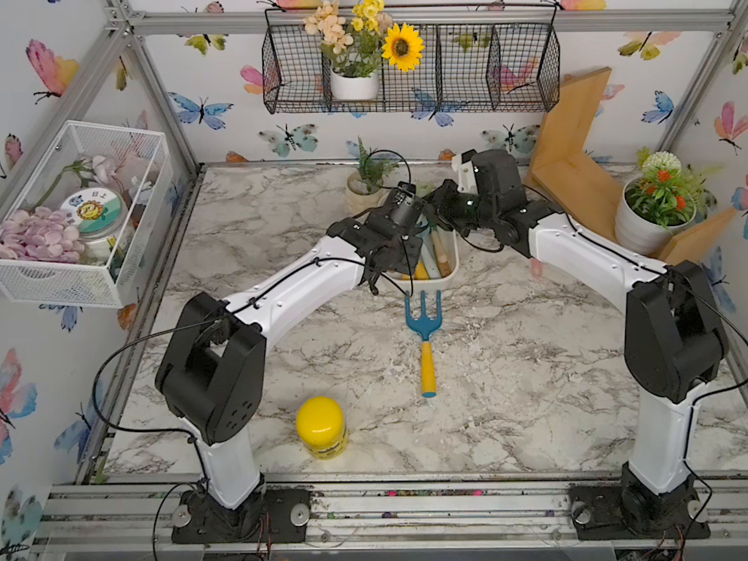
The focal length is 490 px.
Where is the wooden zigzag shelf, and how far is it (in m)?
(587, 188), 1.089 m
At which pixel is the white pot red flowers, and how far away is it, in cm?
(665, 198), 84.1 cm
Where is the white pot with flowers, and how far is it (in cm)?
(353, 45), 88.1 cm
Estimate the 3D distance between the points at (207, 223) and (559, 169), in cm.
82.4
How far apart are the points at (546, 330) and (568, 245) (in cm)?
39.1
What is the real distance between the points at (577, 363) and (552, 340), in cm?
6.0
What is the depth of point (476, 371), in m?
0.901
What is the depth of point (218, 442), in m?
0.476
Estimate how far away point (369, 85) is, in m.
0.925
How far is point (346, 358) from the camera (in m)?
0.918
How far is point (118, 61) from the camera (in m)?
0.980
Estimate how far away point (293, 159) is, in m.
1.255
